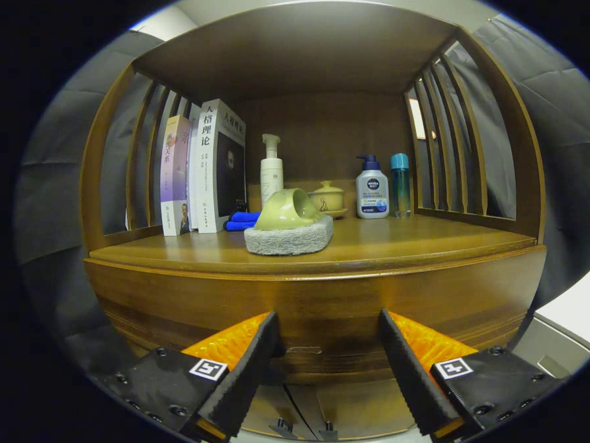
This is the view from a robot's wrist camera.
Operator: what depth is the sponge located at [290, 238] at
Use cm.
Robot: 17.0 centimeters.
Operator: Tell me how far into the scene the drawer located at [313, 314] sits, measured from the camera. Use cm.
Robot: 13.9 centimeters.
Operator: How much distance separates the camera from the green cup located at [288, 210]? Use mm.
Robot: 183 millimeters.
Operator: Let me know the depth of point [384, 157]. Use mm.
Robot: 462 millimeters.
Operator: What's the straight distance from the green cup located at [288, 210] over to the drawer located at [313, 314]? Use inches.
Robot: 3.8 inches.
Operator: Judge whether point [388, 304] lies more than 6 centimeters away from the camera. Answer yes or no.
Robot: Yes.
